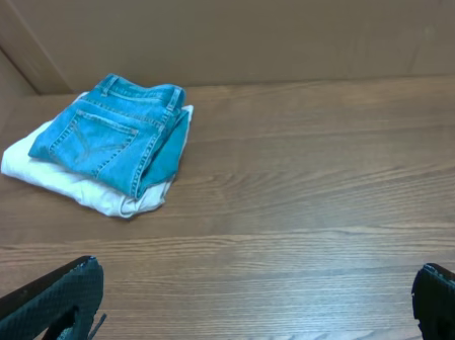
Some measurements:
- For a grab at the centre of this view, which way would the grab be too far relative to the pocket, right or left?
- right
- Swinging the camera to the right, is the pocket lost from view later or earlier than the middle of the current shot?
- earlier
